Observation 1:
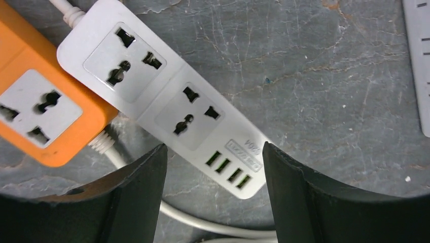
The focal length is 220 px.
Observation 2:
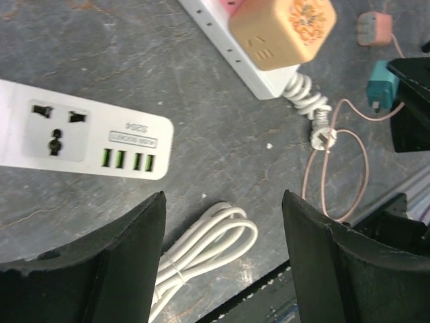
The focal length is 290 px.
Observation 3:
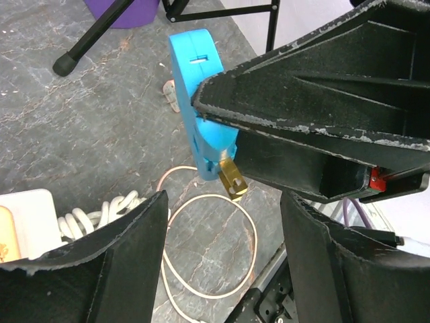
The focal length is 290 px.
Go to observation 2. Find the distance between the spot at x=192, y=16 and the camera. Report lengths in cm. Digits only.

25.6

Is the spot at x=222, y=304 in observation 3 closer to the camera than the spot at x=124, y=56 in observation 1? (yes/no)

no

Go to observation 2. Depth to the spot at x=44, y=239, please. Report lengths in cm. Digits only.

21.3

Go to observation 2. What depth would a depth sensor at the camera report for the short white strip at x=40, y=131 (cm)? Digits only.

18.0

